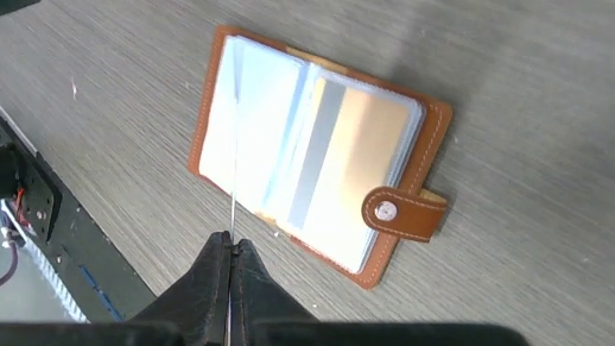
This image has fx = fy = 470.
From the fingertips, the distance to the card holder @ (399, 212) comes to 95 millimetres.
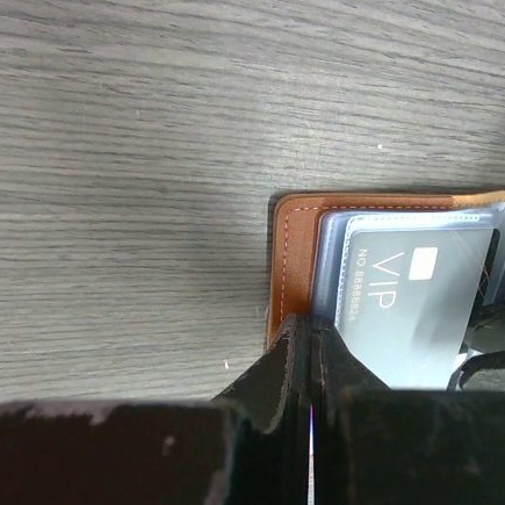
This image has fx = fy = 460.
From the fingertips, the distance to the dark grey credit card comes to 37 millimetres.
